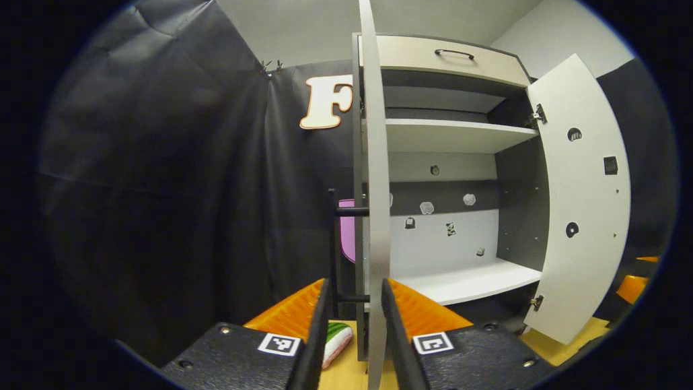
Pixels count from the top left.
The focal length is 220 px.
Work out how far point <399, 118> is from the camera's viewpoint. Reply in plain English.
Estimated at 20.2 centimetres.

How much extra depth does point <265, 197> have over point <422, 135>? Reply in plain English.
by 12.1 centimetres

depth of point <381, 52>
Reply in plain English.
Depth: 12.8 centimetres.

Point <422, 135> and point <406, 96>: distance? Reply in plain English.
Close to 6.1 centimetres.

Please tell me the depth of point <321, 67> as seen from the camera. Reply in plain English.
Roughly 26.4 centimetres from the viewpoint.

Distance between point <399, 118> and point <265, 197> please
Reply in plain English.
Looks like 19.7 centimetres.

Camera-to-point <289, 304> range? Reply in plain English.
It's about 8.9 centimetres away.

